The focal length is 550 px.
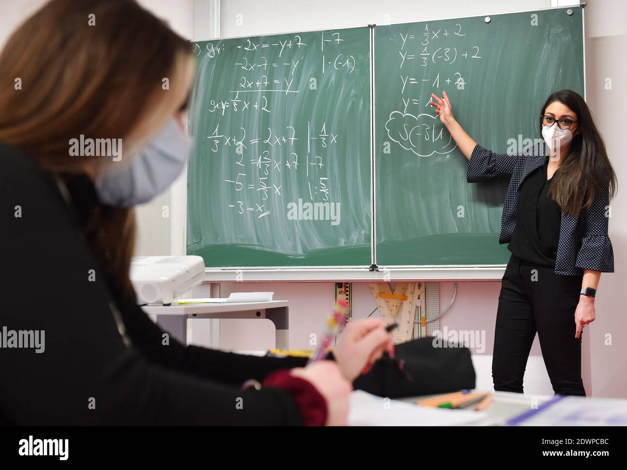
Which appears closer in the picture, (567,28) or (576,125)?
(576,125)

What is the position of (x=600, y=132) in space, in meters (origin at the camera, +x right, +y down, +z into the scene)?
(1.43, -0.51, 2.74)

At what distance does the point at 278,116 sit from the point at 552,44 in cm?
143

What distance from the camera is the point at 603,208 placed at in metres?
2.15

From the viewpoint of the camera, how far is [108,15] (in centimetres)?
52

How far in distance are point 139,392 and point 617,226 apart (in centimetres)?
271

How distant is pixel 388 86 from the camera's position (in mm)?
2885

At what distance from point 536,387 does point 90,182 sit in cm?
283

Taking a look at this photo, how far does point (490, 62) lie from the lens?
2.77 m

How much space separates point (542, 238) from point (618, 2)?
128cm

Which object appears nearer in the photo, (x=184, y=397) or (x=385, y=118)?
(x=184, y=397)

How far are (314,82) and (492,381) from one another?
1.78 m

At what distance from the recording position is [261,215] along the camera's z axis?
3008mm

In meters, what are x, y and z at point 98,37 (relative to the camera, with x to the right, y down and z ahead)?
(-0.20, -0.18, 0.51)

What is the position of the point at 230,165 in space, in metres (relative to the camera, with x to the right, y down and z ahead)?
(-0.46, -0.39, 3.08)

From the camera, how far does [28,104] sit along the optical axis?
50 cm

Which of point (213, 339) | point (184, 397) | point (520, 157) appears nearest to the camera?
point (184, 397)

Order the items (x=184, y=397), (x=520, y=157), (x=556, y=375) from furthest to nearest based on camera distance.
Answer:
(x=520, y=157)
(x=556, y=375)
(x=184, y=397)

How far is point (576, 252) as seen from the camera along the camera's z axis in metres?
2.12

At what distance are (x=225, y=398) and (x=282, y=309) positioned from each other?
6.12ft

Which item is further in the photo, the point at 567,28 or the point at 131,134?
the point at 567,28

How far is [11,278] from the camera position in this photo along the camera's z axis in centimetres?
43

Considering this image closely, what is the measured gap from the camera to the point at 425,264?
109 inches
